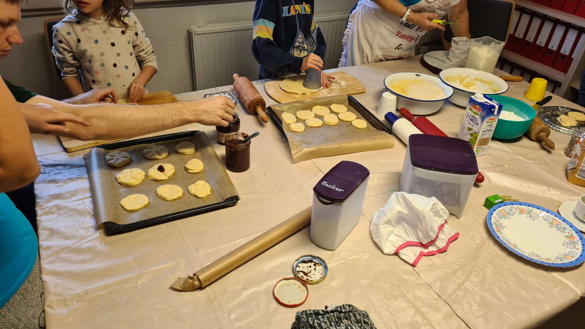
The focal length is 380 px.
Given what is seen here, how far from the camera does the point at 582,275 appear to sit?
1074mm

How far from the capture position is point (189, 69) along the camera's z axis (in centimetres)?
323

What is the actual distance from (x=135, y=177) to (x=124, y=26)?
1064 millimetres

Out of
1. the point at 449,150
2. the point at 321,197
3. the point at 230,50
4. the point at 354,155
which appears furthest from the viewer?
the point at 230,50

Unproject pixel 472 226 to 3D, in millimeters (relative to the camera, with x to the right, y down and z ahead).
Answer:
(585, 202, 1222)

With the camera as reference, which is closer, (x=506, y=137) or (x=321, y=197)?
(x=321, y=197)

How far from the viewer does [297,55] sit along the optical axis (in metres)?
2.15

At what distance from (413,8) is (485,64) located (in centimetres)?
54

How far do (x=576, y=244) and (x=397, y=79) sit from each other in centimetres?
110

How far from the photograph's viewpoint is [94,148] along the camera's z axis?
4.49ft

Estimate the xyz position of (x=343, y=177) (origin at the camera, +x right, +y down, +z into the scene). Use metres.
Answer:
(0.14, 0.04, 1.04)

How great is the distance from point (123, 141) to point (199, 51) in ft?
6.12

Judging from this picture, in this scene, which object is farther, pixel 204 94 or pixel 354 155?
pixel 204 94

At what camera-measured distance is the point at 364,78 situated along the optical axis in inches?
84.7

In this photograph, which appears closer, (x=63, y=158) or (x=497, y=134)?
(x=63, y=158)

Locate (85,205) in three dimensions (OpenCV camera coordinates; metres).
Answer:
(-0.65, 0.13, 1.18)

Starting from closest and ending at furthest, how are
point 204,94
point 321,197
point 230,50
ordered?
point 321,197, point 204,94, point 230,50

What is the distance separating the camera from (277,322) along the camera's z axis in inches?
35.4

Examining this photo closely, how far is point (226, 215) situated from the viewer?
46.7 inches

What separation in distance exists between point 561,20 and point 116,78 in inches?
132

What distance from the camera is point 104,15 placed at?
6.21ft

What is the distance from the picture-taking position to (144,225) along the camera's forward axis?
111cm

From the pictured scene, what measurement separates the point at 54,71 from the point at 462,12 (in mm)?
2776
